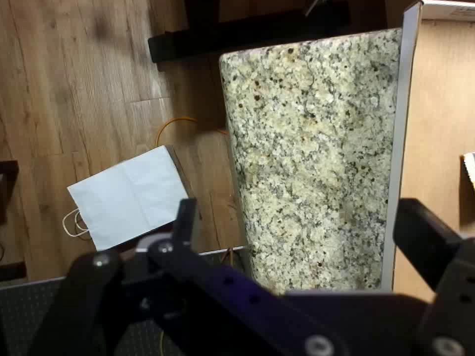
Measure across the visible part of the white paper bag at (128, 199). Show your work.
Physical size ~ 35.6 cm
Edge pixels: (82, 219), (182, 178)
Apparent size = sqrt((182 - 82)**2 + (219 - 178)**2) = 108 px
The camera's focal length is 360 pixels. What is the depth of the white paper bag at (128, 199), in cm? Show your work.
Depth = focal length * physical size / apparent size = 360 * 35.6 / 108 = 118.7 cm
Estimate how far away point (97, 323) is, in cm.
8.4
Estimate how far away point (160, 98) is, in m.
1.302
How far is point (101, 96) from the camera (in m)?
1.292
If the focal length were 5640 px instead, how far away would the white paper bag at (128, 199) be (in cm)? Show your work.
Depth = focal length * physical size / apparent size = 5640 * 35.6 / 108 = 1859.1 cm
